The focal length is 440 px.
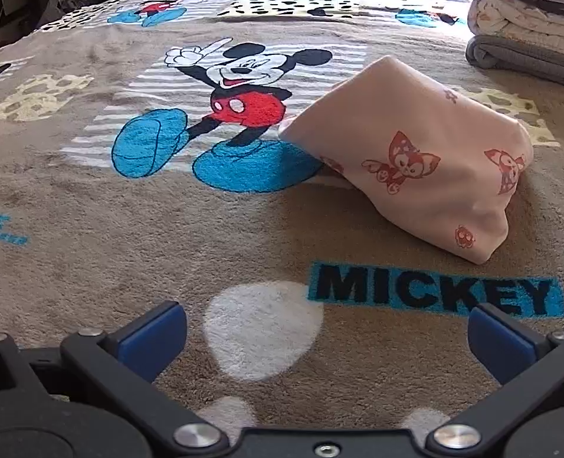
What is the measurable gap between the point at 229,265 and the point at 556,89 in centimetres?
49.8

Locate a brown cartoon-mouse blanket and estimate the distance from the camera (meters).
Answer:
[89, 202], 0.347 meters

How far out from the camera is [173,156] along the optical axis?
1.288 ft

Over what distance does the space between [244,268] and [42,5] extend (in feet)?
7.318

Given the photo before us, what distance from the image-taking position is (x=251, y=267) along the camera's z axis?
0.292m

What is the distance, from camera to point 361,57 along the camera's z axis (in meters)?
0.557

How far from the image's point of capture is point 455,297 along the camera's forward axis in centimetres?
26.4

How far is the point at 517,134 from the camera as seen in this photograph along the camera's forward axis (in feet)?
0.954

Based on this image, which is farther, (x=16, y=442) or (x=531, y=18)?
(x=531, y=18)

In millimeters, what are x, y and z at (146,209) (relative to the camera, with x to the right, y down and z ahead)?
(-108, -14, 338)

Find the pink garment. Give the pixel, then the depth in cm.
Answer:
[414, 161], 27.3 cm

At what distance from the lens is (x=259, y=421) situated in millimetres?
217

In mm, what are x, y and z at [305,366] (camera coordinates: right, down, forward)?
(12, 77, 239)

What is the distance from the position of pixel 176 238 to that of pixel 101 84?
1.160ft

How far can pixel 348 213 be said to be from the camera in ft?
1.065

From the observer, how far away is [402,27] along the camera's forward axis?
2.203 feet

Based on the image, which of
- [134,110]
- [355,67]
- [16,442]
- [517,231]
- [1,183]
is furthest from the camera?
[355,67]

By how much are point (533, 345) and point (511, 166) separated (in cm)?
22.9

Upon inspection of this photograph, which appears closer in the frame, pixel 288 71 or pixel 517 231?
pixel 517 231
